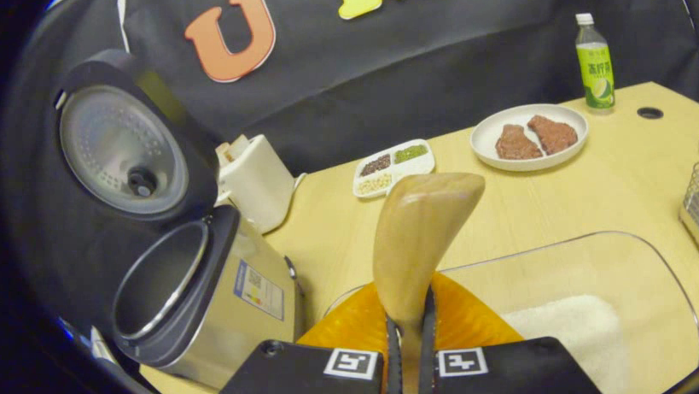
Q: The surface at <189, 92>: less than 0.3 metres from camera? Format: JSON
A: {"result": false}
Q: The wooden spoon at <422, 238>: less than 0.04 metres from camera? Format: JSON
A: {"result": false}
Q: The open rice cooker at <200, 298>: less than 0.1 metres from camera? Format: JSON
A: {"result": false}
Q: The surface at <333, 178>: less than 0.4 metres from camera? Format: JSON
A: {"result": false}
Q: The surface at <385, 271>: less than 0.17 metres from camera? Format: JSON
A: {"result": true}
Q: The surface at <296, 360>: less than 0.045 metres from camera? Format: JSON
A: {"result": false}
